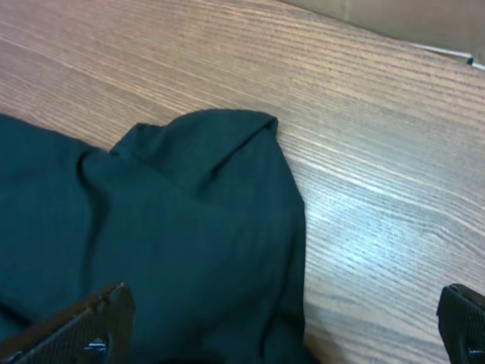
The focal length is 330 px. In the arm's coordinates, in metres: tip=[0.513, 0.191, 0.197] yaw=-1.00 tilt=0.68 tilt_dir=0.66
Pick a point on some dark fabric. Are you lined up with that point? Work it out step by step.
Dark fabric: at (168, 213)
Going straight down, the gripper lands at: (300, 275)
Offset right in the image ≈ -0.125 m
Offset up in the image ≈ 0.054 m
Image right, in the arm's axes = (cos(yaw), sin(yaw)) = (cos(-1.00), sin(-1.00)) = (0.540, -0.841)
Image up, in the arm's axes = (-sin(yaw), cos(yaw)) = (0.841, 0.540)
Move = offset right × image right + offset up × image up = -0.125 × (0.540, -0.841) + 0.054 × (0.841, 0.540) = (-0.022, 0.134) m
Target = tip + move = (0.513, 0.191) + (-0.022, 0.134) = (0.491, 0.325) m
Distance to move = √((-0.022)² + 0.134²) = 0.136 m
Lined up (within 0.02 m)? 0.136 ≥ 0.02, so no
